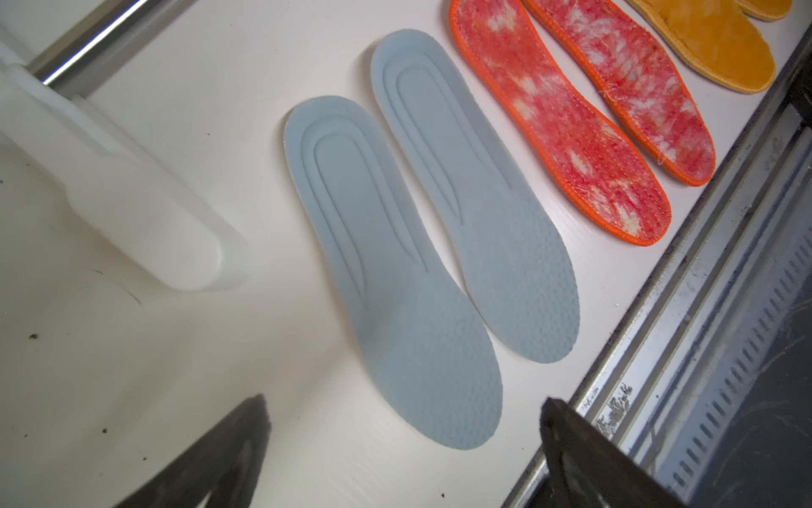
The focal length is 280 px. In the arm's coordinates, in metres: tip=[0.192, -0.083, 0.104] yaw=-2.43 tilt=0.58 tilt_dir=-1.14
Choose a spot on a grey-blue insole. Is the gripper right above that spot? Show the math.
Grey-blue insole: pixel (395, 272)
Going straight down, the gripper lands at: (379, 345)
Gap right in the picture ≈ 0.011 m
Gap up in the picture ≈ 0.046 m
Picture right, in the arm's axes = (cos(yaw), sin(yaw)) = (cos(-2.43), sin(-2.43)) = (-0.757, -0.653)
Picture up, in the arm's axes = (-sin(yaw), cos(yaw)) = (0.653, -0.757)
Move = gap right × picture right + gap up × picture up = 0.011 × (-0.757, -0.653) + 0.046 × (0.653, -0.757) = (0.022, -0.042) m
Target = tip + move = (0.192, -0.083) + (0.022, -0.042) = (0.214, -0.125) m
Length of the move = √(0.022² + (-0.042)²) = 0.047 m
Lined up (within 0.02 m)? 0.047 ≥ 0.02, so no
